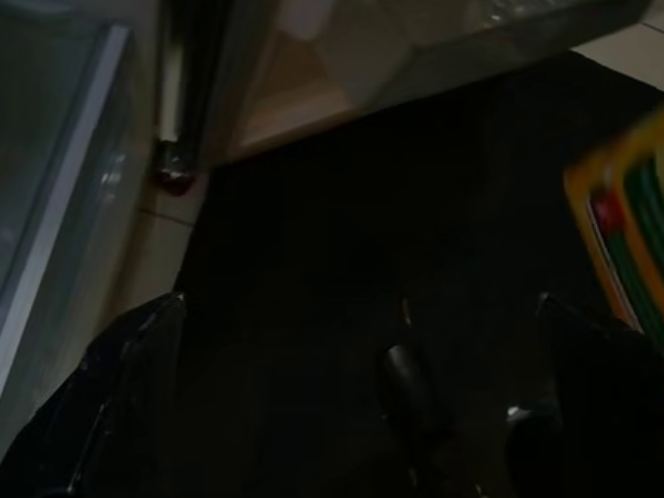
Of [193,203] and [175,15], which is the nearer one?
[175,15]

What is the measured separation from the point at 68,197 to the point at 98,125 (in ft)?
0.197

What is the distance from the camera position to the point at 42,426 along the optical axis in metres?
0.074

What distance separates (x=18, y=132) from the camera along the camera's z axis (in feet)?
1.356

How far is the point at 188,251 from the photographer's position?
703 mm

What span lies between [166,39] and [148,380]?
0.430m

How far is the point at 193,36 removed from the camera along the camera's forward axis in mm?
462

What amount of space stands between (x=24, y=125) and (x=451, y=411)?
56.0cm

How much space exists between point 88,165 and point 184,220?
11.28 inches

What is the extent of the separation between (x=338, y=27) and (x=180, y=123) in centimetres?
25.3

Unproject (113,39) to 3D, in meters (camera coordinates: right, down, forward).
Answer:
(-0.157, -0.151, 0.434)

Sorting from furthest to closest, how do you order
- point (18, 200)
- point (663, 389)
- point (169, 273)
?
1. point (169, 273)
2. point (18, 200)
3. point (663, 389)

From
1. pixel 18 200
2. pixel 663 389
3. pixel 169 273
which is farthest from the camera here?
pixel 169 273

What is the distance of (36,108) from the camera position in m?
0.421

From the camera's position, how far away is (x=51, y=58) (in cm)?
43.3

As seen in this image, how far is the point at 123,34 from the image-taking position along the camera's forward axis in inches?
17.23

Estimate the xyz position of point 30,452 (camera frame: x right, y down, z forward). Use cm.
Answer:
(-3.5, 2.4, 7.0)

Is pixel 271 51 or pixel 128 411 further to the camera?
pixel 271 51

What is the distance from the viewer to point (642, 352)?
0.276ft

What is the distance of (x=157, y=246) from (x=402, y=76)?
0.388 metres

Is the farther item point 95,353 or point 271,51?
point 271,51

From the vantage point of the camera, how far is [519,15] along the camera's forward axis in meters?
0.438

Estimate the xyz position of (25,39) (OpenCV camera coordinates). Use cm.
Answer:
(-21.7, -14.9, 42.8)
